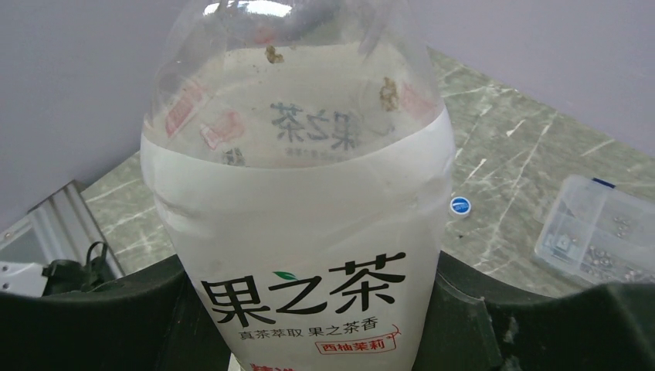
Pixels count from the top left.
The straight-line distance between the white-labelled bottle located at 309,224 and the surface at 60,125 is 701 mm.
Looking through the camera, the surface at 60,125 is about 576 mm away.
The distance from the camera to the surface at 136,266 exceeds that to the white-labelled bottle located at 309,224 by 474 mm.
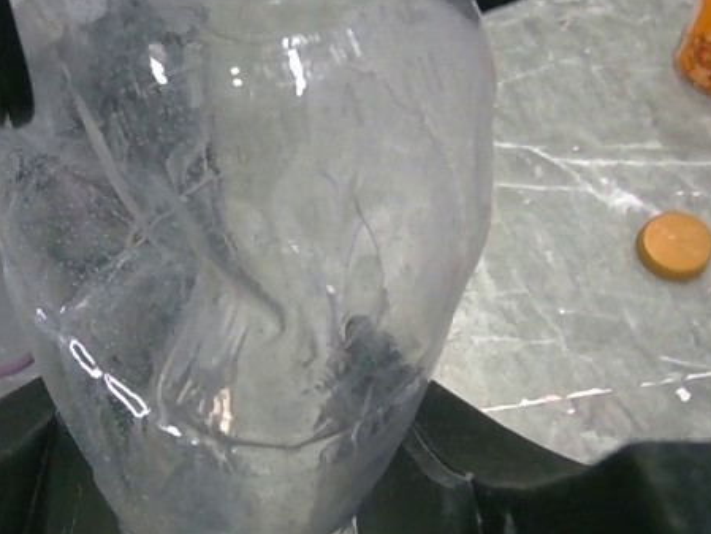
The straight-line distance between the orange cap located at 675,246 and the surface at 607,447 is 125 mm.
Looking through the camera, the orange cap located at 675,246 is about 426 mm away.
